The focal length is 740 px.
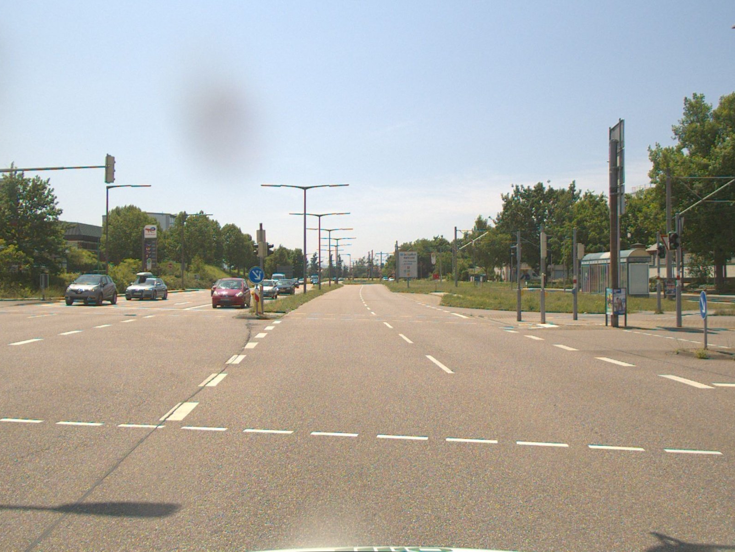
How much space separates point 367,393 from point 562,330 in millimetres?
14804

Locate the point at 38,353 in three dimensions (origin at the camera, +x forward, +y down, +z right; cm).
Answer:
(1467, 148, -655)

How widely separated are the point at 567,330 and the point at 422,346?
7.93m

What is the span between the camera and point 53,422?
7920 millimetres

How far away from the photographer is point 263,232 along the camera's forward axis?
3216 cm

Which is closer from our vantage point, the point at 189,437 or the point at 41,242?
the point at 189,437

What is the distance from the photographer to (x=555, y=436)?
24.2 ft

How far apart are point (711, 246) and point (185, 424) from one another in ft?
194

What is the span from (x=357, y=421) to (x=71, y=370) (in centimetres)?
625

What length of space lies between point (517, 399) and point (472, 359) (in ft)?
16.1

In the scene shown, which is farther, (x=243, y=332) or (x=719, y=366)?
(x=243, y=332)

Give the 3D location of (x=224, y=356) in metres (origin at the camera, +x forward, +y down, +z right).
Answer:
(14.66, 1.53, -2.84)

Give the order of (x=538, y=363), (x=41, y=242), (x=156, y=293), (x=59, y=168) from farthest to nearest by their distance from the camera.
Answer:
(x=41, y=242) > (x=156, y=293) > (x=59, y=168) > (x=538, y=363)

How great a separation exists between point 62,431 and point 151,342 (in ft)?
33.9

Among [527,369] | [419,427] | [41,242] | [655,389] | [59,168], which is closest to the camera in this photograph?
[419,427]

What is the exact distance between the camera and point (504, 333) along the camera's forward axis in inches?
861

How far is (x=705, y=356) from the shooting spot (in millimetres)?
15835

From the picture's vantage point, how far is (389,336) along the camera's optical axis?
2020 cm

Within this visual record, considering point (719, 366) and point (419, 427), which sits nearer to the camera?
point (419, 427)

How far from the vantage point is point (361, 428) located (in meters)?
7.69

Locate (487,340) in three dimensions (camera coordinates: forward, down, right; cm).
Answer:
(1939, 160, 312)

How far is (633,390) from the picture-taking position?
10671 mm

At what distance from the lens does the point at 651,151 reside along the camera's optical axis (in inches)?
2463
